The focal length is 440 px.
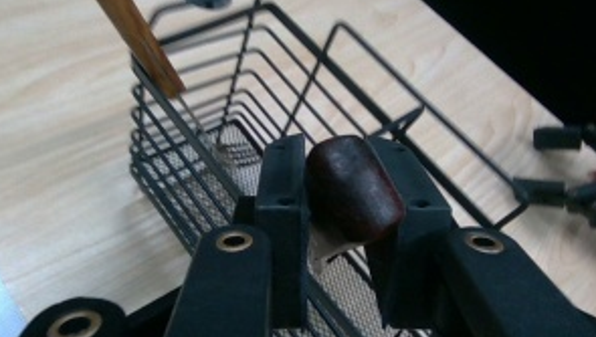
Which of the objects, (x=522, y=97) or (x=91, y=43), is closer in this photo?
(x=91, y=43)

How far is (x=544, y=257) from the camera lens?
358mm

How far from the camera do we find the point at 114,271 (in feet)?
0.820

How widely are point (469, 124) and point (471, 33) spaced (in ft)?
2.652

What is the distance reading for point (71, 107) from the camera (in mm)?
299

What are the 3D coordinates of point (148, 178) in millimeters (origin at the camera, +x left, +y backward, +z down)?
(91, -266, 6)

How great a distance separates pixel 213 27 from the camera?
214 millimetres

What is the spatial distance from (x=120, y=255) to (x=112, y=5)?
161 mm

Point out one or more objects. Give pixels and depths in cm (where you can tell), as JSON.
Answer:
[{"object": "basket", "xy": [269, 69]}, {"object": "dark brown handle", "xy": [352, 182], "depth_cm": 7.8}]

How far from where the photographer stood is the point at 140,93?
20.9 cm

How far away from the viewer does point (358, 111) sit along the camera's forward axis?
38.8cm

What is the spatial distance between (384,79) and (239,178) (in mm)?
191

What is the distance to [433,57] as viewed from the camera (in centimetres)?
46.9

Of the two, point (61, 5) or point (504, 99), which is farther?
point (504, 99)

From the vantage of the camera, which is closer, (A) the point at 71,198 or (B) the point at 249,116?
(A) the point at 71,198

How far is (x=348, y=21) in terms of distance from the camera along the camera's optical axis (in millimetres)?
458

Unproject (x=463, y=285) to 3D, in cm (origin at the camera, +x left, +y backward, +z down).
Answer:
(-2.4, -6.5, 1.7)

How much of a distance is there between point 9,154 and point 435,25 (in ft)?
1.451
